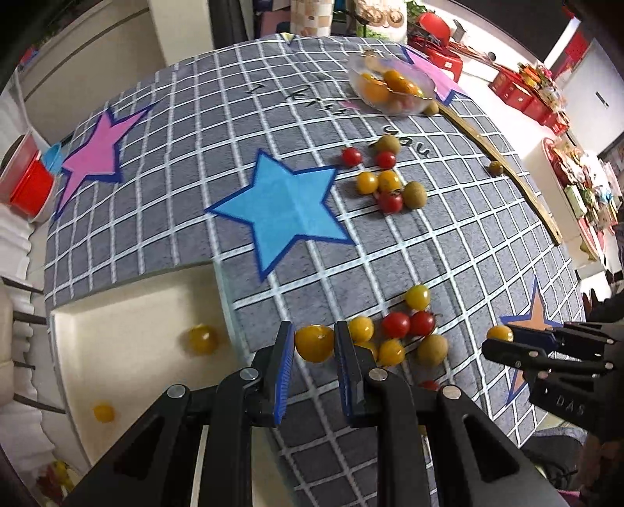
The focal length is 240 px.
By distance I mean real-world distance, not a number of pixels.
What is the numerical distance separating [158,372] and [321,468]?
15.9 centimetres

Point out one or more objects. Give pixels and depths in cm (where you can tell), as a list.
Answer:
- white tray [128,311]: 16.9 cm
- yellow cherry tomato [314,343]: 11.3 cm
- red container [27,187]

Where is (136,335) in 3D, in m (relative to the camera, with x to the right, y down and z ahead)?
(-0.157, 0.061, 0.164)

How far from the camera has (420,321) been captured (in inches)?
6.88

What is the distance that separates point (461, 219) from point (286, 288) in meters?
0.200

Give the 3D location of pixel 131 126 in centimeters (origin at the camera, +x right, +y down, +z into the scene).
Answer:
(-27.1, -20.7, 23.4)

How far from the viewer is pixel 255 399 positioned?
7.1 centimetres

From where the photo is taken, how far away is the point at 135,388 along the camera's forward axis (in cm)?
14.9

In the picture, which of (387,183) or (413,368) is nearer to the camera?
(413,368)

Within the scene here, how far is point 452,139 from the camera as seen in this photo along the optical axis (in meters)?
0.264

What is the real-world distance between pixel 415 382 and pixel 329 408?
7.7cm

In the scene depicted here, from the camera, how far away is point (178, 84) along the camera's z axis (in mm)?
262

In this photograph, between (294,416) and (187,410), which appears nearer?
(187,410)

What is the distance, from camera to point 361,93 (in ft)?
0.797

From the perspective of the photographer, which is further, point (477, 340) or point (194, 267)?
point (477, 340)

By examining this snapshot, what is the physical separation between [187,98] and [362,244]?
32.2cm

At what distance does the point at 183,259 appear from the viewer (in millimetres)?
189

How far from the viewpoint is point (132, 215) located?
197mm
